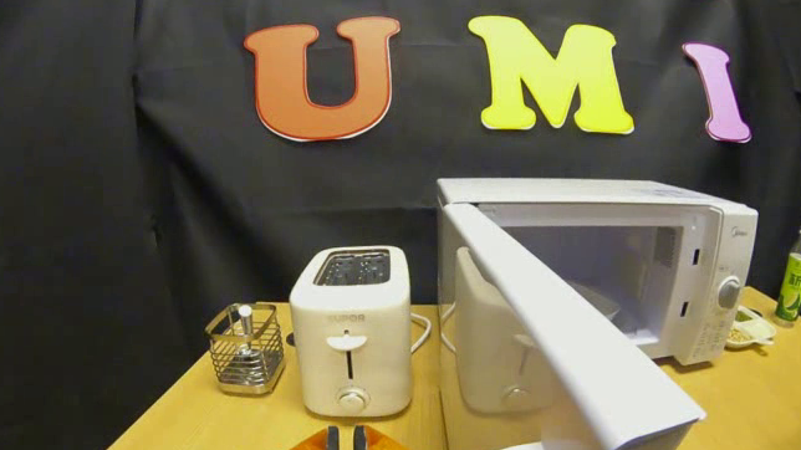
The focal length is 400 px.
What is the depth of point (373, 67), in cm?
68.7
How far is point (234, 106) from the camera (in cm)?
71.0
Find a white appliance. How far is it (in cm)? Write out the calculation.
Location: (353, 285)
Edge pixels: (294, 335), (410, 330)
Span in pixels = √((410 − 294)² + (335 − 330)²) = 116 px
Physical span ≈ 11.4 cm
Distance = focal length × physical span ÷ span in pixels = 400 × 11.4 ÷ 116 = 39.3 cm
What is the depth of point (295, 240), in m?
0.772
